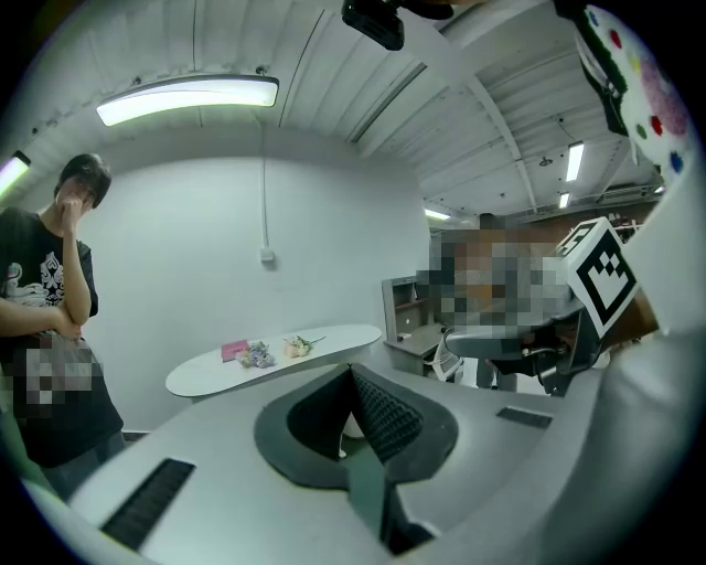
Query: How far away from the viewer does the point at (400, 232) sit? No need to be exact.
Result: 177 cm
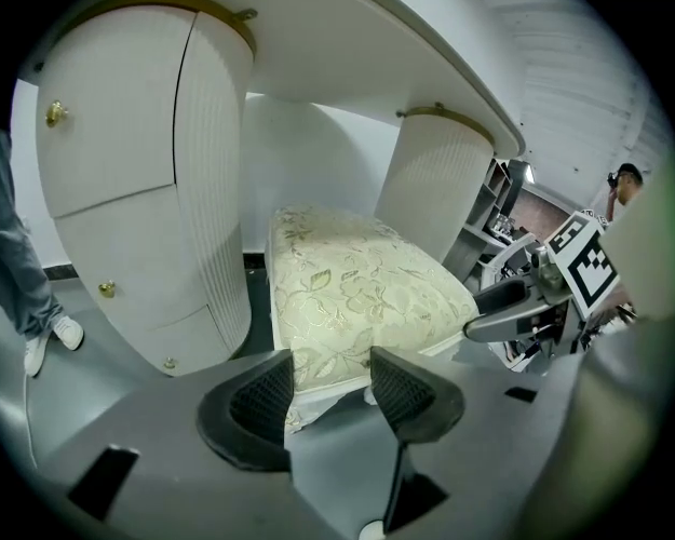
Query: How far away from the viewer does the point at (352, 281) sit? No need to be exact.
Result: 14 cm
